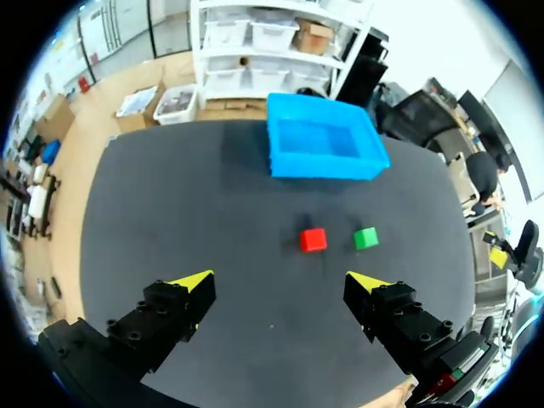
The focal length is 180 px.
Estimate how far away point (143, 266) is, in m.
0.213
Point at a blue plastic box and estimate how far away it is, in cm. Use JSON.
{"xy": [321, 138], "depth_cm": 37.1}
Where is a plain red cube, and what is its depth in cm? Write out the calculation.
Pixel: (312, 238)
Opposite edges: (311, 228), (314, 250)
Apparent size = sqrt((314 - 311)^2 + (250 - 228)^2) = 22 px
Real size: about 3.3 cm
Depth = focal length * real size / apparent size = 180 * 3.3 / 22 = 27.0 cm
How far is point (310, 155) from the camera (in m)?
0.260
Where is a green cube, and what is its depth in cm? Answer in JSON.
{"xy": [365, 237], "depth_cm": 27.4}
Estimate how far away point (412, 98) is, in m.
0.709
